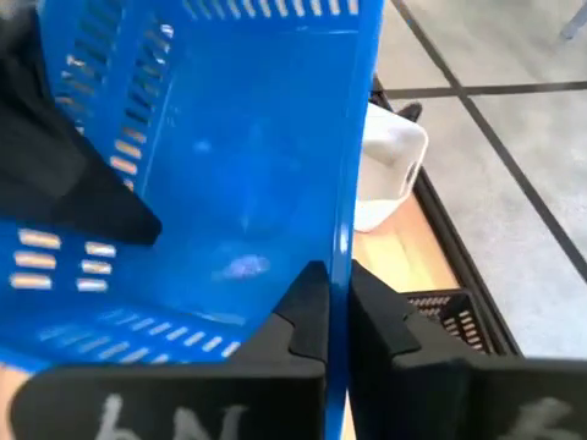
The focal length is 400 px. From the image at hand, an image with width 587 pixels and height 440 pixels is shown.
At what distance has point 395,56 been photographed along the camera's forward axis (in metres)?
2.51

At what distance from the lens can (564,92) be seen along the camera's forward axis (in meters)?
2.61

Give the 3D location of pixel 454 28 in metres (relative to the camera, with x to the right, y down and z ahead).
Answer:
(1.157, -1.378, 2.834)

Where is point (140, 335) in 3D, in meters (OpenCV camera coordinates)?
(-0.063, 0.047, 0.160)

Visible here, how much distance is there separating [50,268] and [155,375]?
0.16 metres

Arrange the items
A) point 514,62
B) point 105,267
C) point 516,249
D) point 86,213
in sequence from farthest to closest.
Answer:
point 514,62 → point 516,249 → point 105,267 → point 86,213

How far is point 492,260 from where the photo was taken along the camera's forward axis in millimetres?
1705

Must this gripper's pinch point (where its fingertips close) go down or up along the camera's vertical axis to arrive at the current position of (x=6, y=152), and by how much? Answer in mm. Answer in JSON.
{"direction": "up", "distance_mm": 40}

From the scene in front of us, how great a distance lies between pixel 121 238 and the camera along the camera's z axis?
16.7 cm

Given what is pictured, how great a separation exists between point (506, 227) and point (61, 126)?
200.3cm

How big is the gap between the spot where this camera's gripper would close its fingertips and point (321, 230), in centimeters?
7.4

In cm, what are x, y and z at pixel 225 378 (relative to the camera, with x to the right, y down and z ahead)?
(-0.6, 1.4, 3.5)

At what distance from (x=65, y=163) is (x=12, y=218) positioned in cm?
2.9

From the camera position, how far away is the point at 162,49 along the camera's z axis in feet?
0.68

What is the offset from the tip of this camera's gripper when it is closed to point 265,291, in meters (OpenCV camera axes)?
(-0.022, 0.014, 0.072)

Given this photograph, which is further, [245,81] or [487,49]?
[487,49]

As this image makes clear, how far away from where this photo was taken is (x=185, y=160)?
20.3 cm

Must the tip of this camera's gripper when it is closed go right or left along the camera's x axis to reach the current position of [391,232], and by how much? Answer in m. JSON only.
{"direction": "right", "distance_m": 0.116}

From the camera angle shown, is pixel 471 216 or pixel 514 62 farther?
pixel 514 62

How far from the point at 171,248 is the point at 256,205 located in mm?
47

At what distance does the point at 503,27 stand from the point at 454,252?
10.562 ft

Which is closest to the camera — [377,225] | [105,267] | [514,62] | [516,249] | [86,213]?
[86,213]

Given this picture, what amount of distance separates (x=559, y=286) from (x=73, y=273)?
1.98 meters

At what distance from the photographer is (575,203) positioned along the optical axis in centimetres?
201.6

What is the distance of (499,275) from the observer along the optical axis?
1665 mm

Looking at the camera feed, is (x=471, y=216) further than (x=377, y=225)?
Yes

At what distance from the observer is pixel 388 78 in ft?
7.76
